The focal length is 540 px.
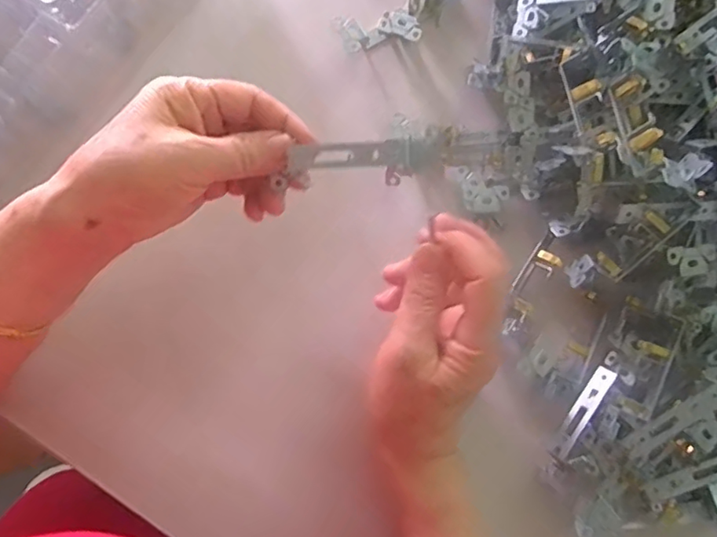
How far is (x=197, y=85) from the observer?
310 mm

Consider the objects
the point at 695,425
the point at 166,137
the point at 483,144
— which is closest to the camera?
the point at 166,137

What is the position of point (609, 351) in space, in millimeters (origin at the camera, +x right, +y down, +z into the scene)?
(180, 60, 383)

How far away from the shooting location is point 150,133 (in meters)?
0.289

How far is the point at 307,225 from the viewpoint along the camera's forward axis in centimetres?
40.3

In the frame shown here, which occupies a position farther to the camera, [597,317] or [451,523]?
[597,317]

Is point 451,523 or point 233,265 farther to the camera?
point 233,265

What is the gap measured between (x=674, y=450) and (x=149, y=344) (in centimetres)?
36.2

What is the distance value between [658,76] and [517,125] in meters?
0.104

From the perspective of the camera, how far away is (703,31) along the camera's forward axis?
0.357 metres

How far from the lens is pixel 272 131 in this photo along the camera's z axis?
0.322 meters

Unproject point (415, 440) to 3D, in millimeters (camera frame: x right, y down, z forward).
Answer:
(32, 97, 303)

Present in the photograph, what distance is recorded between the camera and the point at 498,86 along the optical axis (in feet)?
1.317

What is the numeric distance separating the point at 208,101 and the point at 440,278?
165 millimetres

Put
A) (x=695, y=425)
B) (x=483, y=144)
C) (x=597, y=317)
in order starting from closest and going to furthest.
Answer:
(x=695, y=425), (x=597, y=317), (x=483, y=144)

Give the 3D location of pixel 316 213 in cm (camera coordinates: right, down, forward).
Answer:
(-3.1, -4.0, 40.4)

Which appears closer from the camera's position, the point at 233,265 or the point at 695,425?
the point at 695,425

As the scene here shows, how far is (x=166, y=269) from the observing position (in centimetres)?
38.8

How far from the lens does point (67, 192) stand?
0.288m

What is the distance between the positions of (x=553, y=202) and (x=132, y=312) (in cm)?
31.0

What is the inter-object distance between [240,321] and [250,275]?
0.113 feet

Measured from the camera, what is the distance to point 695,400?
321 millimetres
